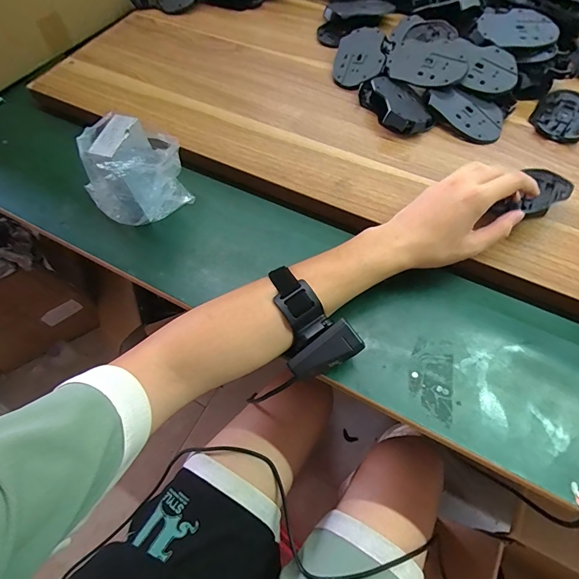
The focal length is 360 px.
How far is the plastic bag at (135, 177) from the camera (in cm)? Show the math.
Opposite edges: (115, 113), (149, 224)
True span ≈ 13.5 cm
Span in the image = sqrt((149 - 115)^2 + (224 - 113)^2) = 116 px
Distance from the camera = focal length * true span / span in the image = 360 * 13.5 / 116 = 41.9 cm
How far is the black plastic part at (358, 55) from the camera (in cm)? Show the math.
Opposite edges: (358, 29), (358, 88)
True span ≈ 9.1 cm
Span in the image = 88 - 29 = 59 px
Distance from the camera = focal length * true span / span in the image = 360 * 9.1 / 59 = 55.5 cm
